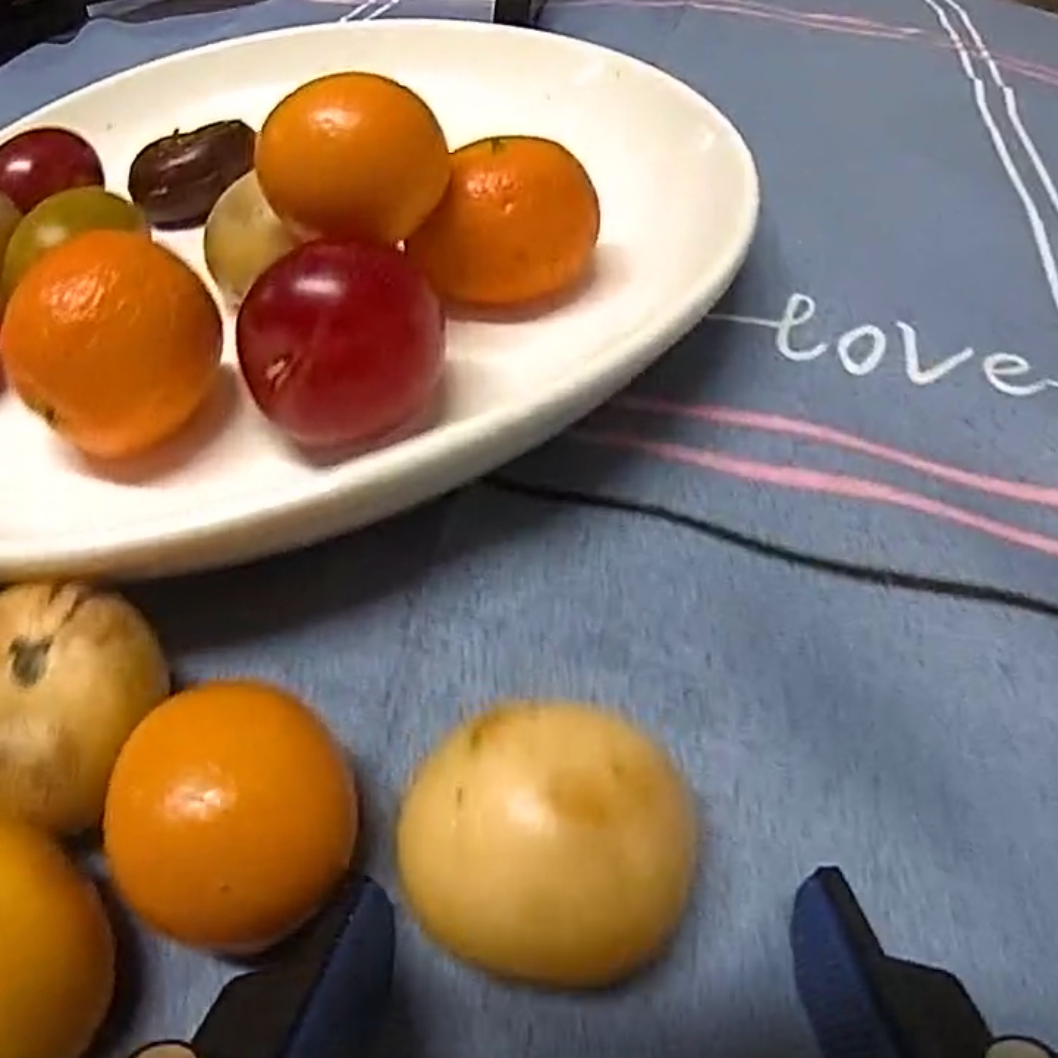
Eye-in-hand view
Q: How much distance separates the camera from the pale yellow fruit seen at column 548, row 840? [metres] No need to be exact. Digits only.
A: 0.10
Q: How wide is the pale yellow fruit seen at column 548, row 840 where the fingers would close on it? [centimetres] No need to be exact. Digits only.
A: 4
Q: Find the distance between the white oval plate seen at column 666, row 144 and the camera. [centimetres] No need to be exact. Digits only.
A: 21
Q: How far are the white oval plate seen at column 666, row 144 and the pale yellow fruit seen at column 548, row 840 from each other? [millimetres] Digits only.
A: 198
